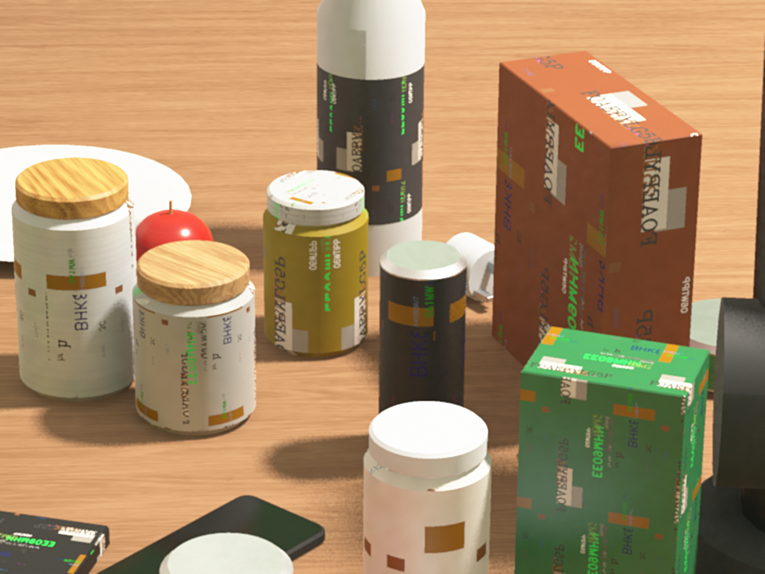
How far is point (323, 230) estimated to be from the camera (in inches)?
70.46

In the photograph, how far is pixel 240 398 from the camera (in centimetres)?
172.6

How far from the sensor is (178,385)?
1708mm

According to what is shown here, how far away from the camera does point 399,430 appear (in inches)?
56.73

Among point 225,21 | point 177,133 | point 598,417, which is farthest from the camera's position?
point 225,21

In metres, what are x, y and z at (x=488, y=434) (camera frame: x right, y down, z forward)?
(0.068, 0.094, 1.732)

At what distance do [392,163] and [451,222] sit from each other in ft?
0.445

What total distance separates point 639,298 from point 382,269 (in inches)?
6.59

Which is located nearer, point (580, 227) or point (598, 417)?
point (598, 417)

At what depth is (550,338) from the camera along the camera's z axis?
1.475 meters

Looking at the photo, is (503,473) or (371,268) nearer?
(503,473)

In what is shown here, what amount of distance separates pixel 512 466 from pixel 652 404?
284mm

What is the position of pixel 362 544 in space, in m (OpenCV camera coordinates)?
(-0.012, 0.151, 1.606)

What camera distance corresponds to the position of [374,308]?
6.243ft

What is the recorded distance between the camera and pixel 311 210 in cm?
178.3

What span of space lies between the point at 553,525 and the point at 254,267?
1.791 ft

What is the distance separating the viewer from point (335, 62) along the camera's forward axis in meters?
1.892
